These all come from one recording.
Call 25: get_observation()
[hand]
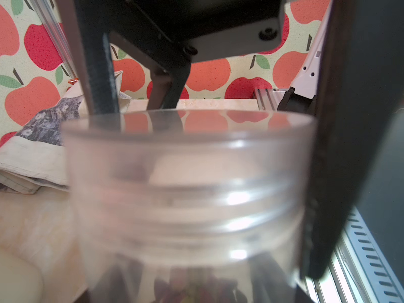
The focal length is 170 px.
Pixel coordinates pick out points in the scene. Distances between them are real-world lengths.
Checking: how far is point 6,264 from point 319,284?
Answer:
428 mm
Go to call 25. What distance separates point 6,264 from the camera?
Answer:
206 mm
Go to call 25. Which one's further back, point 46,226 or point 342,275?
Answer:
point 46,226
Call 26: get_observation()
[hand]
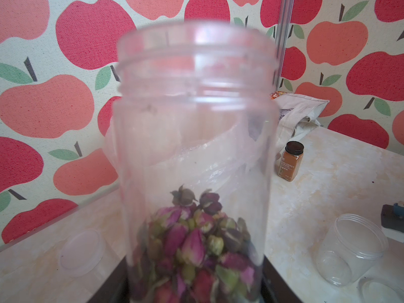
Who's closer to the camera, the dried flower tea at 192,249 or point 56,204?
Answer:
the dried flower tea at 192,249
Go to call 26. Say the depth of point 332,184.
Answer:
492 mm
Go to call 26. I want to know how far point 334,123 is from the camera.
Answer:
733 mm
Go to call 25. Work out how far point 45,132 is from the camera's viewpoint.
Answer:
414 mm
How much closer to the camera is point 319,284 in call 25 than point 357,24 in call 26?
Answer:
303 mm
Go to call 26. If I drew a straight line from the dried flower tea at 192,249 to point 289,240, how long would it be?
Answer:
424 mm
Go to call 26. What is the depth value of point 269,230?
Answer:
409 mm
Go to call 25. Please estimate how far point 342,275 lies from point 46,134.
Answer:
660 mm
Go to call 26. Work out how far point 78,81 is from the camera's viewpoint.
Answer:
409 mm
